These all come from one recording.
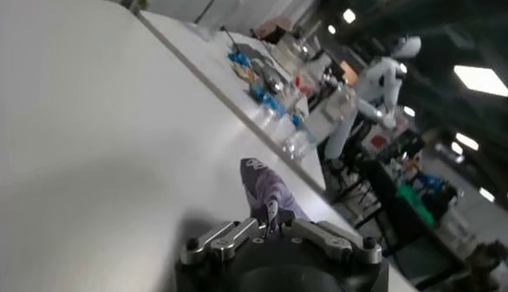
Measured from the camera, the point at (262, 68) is 121 cm away.
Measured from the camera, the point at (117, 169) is 24 cm away.
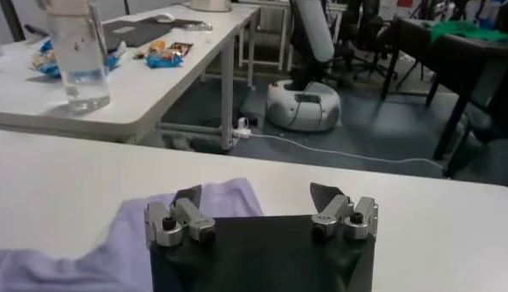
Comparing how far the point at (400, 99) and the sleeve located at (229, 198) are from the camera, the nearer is the sleeve located at (229, 198).
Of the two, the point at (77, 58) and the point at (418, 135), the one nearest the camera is the point at (77, 58).
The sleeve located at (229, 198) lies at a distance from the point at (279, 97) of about 177 cm.
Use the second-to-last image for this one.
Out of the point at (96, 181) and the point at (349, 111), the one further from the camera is the point at (349, 111).
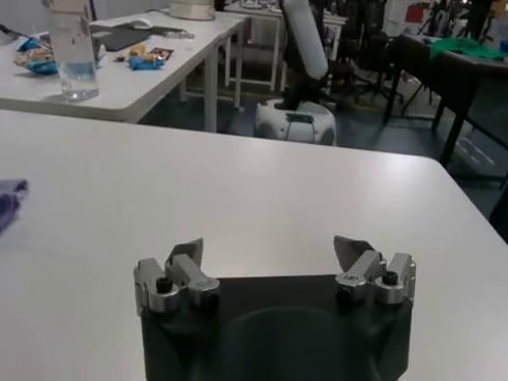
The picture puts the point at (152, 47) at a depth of 126 cm.
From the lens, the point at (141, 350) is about 26 cm away.
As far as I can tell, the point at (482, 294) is 32 cm from the camera.
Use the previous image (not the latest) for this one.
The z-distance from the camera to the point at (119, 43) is 84 cm.
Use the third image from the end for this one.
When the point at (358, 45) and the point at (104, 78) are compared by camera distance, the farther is the point at (358, 45).
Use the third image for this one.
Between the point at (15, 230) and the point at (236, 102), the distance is 289 cm.
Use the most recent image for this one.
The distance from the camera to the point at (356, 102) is 355 cm.
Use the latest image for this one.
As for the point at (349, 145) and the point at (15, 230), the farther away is the point at (349, 145).
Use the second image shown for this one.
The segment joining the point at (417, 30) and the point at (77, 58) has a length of 238 cm.
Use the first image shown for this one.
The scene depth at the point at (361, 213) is 384 cm.
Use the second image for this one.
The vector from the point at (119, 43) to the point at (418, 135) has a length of 224 cm.
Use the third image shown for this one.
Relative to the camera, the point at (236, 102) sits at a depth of 313 cm.
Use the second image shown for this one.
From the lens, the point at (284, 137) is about 209 cm away.
